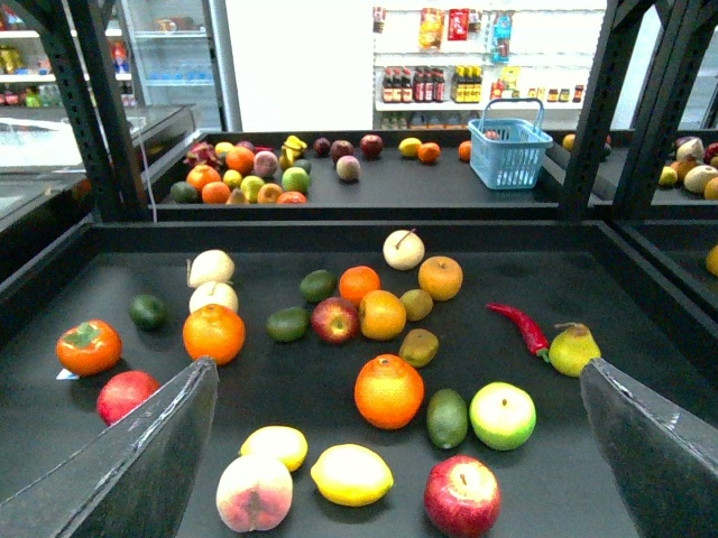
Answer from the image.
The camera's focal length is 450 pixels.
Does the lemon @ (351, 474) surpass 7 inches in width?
No
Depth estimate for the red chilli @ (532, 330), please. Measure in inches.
Roughly 30.2 inches
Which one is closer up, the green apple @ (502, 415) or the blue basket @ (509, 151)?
The green apple
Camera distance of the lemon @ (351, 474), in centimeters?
Roughly 50.5 centimeters
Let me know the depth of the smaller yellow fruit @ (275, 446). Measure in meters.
Roughly 0.545 meters
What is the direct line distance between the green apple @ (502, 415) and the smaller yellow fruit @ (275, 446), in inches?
Roughly 11.2 inches
